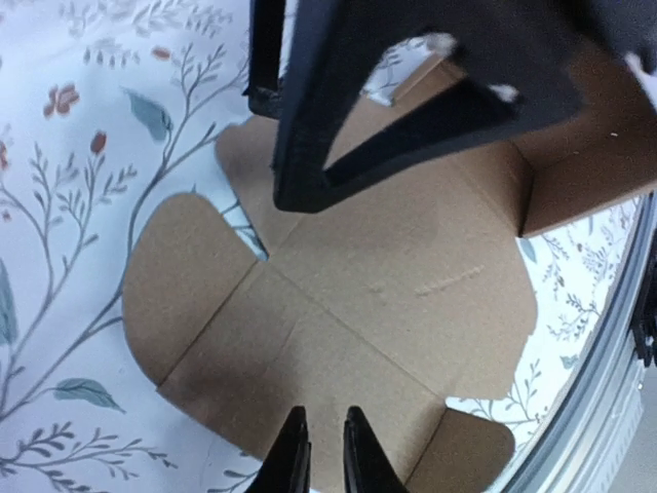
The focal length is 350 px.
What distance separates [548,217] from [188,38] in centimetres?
21.4

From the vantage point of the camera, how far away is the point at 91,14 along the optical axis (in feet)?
0.381

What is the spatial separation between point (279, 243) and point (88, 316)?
0.076m

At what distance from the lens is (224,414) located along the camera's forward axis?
11.0 cm

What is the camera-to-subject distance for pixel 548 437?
177mm

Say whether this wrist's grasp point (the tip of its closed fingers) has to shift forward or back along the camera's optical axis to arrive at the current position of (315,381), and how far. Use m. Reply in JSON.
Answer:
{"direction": "forward", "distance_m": 0.031}

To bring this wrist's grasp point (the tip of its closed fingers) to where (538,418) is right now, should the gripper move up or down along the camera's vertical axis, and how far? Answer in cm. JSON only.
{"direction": "down", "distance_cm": 5.7}

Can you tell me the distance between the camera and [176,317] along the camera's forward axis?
0.111m

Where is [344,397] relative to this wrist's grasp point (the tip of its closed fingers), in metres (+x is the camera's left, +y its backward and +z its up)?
(-0.007, -0.033, -0.008)

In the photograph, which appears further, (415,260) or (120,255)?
(415,260)

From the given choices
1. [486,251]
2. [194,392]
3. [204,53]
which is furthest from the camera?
[486,251]

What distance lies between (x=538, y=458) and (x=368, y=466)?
19.9cm

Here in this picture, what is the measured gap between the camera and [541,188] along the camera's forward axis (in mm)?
193

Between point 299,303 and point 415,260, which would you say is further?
point 415,260

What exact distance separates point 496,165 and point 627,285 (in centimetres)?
22.1

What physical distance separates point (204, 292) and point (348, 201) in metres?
0.068

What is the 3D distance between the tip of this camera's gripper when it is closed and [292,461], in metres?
0.029

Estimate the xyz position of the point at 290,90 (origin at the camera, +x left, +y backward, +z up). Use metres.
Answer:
(0.006, -0.057, 0.026)

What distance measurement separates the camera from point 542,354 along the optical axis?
0.588ft

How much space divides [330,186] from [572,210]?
0.159 meters

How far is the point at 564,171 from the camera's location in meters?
0.180

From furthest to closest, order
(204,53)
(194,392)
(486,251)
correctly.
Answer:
(486,251), (204,53), (194,392)

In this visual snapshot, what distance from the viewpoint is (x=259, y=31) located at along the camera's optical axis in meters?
0.089

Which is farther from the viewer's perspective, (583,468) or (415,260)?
(583,468)

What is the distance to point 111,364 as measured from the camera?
10.0 centimetres

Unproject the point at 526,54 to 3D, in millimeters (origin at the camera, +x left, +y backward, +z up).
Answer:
(-32, -45, 30)

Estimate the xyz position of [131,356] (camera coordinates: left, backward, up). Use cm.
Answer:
(6.7, -10.3, -4.0)
